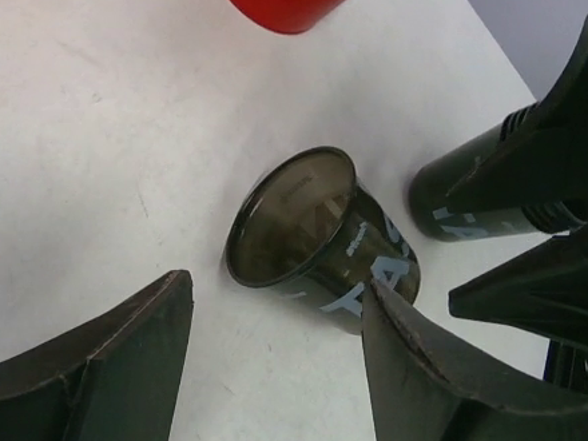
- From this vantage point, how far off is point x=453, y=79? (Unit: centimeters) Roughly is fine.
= 51
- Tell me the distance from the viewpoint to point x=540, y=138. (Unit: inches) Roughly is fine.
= 10
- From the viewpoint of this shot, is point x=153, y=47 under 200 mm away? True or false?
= false
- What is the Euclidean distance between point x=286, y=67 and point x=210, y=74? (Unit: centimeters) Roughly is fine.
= 7
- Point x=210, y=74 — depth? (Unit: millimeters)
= 327
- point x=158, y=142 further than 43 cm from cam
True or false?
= false
